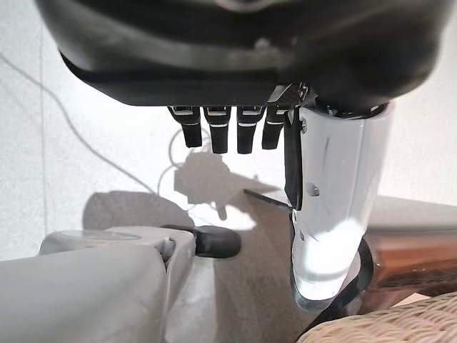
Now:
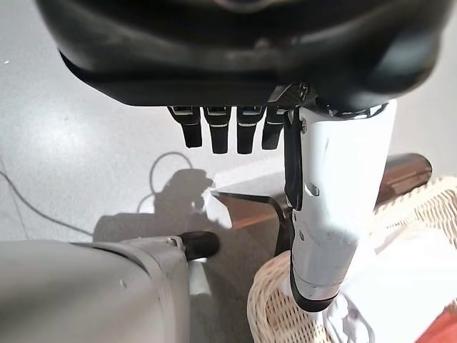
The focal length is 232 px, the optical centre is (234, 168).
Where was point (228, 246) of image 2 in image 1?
[248, 255]
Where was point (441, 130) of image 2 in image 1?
out of view
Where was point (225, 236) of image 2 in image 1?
[247, 243]
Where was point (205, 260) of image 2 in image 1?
[218, 263]
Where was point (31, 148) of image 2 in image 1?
[73, 90]
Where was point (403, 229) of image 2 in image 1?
out of view
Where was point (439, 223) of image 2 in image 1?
out of view
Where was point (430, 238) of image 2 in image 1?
out of view
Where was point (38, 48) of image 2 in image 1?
out of view
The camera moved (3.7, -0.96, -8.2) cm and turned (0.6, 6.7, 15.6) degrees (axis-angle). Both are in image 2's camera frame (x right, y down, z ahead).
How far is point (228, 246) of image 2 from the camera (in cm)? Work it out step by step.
Match in image 1: (248, 255)
Lens distortion: small
With the camera's turn undone = (248, 255) rotated by (-0.6, -6.7, -15.6) degrees = (244, 254)
Disparity in x = 244 - 228 = 16 px
Pixels from centre = 244 - 234 = 10 px
Depth = (focal length × move right - pixels from centre × move ahead) / disparity = (232 × 3.7 - 10 × (-8.2)) / 16 = (858.4 - (-82)) / 16 = 940.4 / 16 = 58.8 cm
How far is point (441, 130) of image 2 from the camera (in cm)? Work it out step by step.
Match in image 1: out of view, so can't triangulate
Depth ≈ 72.1 cm
